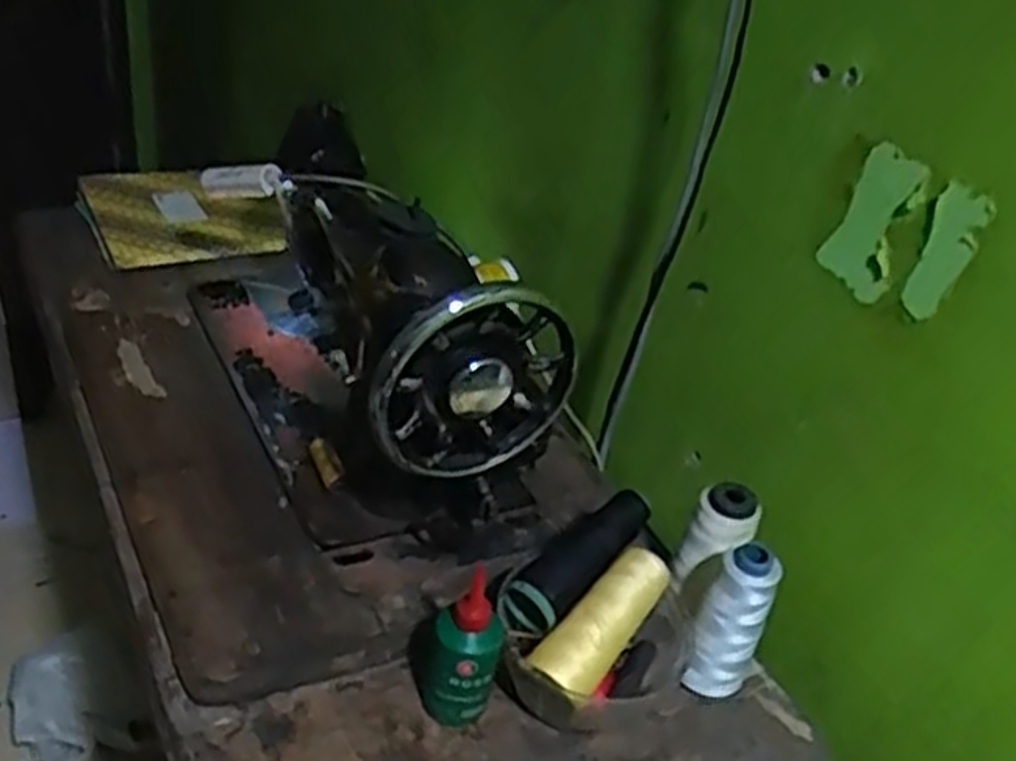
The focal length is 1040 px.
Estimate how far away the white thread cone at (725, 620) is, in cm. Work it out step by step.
Edges: (757, 541), (702, 698)
Actual size ≈ 10.6 cm
Apparent size = sqrt((757 - 702)^2 + (698 - 541)^2) = 166 px
Depth = focal length * actual size / apparent size = 1040 * 10.6 / 166 = 66.4 cm
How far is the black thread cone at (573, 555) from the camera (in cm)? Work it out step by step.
Edges: (505, 626), (646, 503)
Actual size ≈ 12.2 cm
Apparent size = sqrt((646 - 505)^2 + (626 - 503)^2) = 187 px
Depth = focal length * actual size / apparent size = 1040 * 12.2 / 187 = 67.9 cm
